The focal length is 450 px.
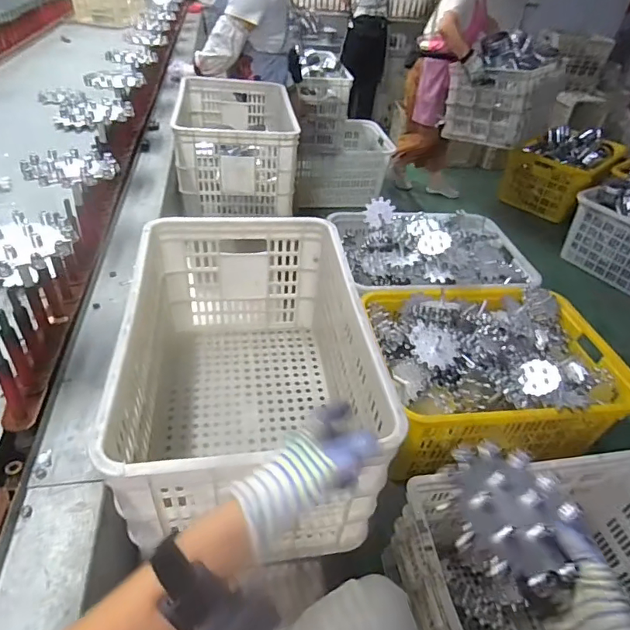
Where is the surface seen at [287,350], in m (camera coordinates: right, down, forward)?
(-0.060, 0.077, 0.984)

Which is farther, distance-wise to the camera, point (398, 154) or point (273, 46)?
point (398, 154)

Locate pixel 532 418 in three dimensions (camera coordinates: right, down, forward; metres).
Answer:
(0.599, 0.285, 1.245)

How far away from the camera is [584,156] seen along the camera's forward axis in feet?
8.009

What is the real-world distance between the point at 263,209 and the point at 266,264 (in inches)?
19.43

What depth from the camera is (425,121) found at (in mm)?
2473

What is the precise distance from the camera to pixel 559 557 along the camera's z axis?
0.441m

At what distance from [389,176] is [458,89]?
2.117 ft

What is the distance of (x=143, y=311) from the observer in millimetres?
683

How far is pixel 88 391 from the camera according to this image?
667 millimetres

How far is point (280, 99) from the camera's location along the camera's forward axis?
1546 mm

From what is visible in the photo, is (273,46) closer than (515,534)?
No

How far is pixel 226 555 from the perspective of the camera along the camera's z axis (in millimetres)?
323

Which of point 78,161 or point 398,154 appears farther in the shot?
point 398,154

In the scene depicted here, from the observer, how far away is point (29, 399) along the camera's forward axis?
0.602 m

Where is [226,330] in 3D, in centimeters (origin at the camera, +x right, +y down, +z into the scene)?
(-19.6, 3.5, 100.7)

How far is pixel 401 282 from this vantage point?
1.670 m

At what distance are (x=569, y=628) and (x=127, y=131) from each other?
1.404 m

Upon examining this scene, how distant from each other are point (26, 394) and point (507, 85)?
2.224 m

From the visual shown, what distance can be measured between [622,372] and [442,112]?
1.616 metres

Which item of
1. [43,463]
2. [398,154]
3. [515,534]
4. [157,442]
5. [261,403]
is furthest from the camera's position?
[398,154]

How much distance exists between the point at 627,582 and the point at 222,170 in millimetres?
1506

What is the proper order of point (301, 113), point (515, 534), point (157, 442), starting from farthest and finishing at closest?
point (301, 113), point (157, 442), point (515, 534)
